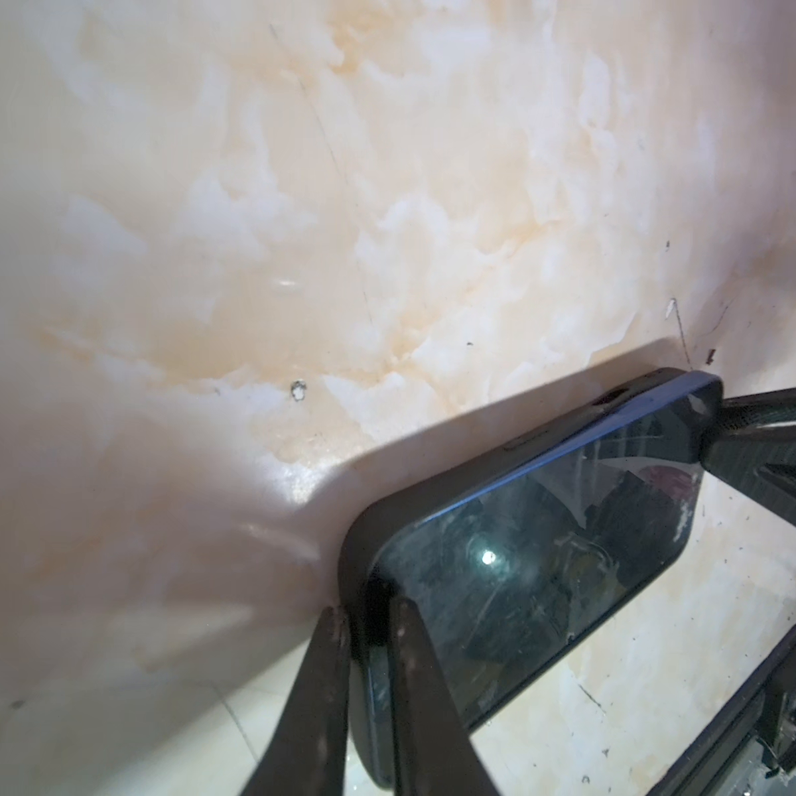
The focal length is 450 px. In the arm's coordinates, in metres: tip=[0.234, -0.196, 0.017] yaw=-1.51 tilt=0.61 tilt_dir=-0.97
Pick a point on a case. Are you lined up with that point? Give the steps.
Case: pixel (353, 572)
Where the gripper would land if lowered straight down: (361, 637)
Offset right in the image ≈ -0.001 m
Offset up in the image ≈ 0.013 m
Image right, in the arm's axes = (cos(yaw), sin(yaw)) = (cos(-1.51), sin(-1.51)) = (0.061, -0.998)
Image up, in the arm's axes = (-sin(yaw), cos(yaw)) = (0.998, 0.061)
Move = offset right × image right + offset up × image up = -0.001 × (0.061, -0.998) + 0.013 × (0.998, 0.061) = (0.013, 0.002) m
New position = tip + move = (0.234, -0.196) + (0.013, 0.002) = (0.247, -0.194) m
Length of the move = √(0.013² + 0.002²) = 0.013 m
Lined up (within 0.02 m)? 0.013 < 0.02, so yes
